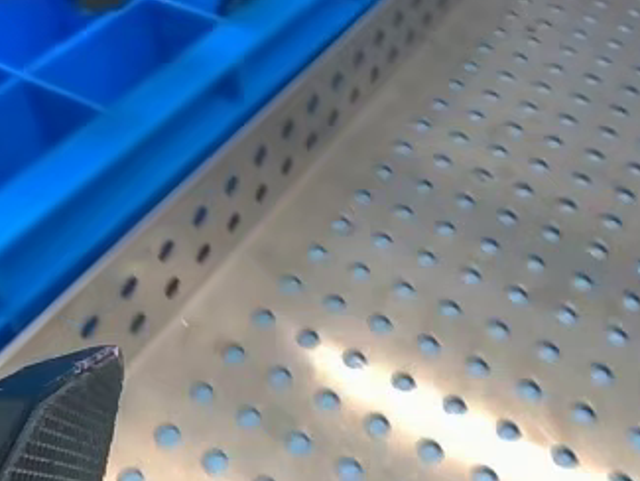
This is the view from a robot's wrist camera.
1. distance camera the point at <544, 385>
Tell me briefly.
22.4 centimetres from the camera.
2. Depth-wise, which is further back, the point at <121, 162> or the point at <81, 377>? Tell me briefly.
That would be the point at <121, 162>.
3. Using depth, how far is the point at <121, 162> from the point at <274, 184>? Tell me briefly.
approx 7.0 centimetres
